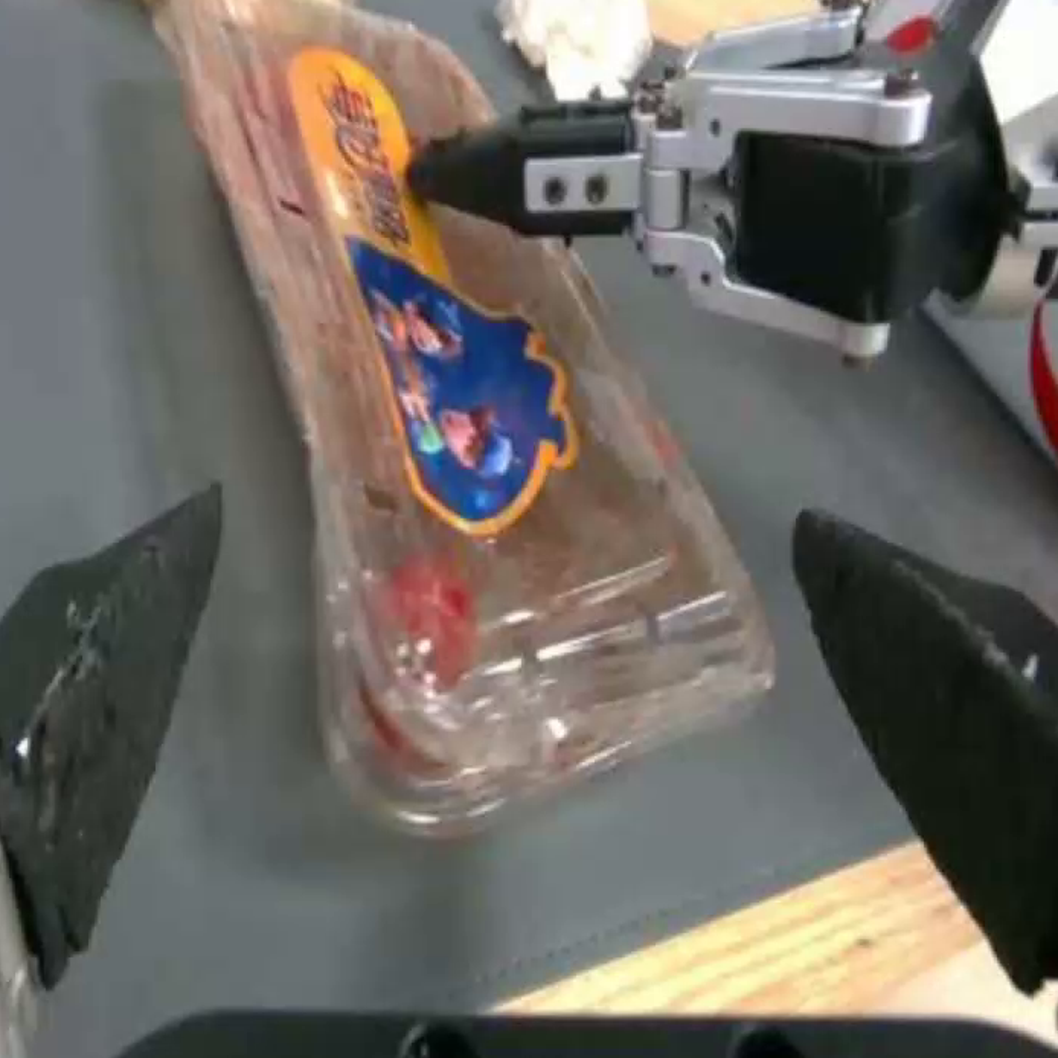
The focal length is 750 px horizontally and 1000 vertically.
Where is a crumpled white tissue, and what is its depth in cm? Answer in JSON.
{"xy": [570, 28], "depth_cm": 34.8}
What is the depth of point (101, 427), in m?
0.166
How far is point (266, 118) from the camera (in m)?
0.186
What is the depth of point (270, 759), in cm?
14.3
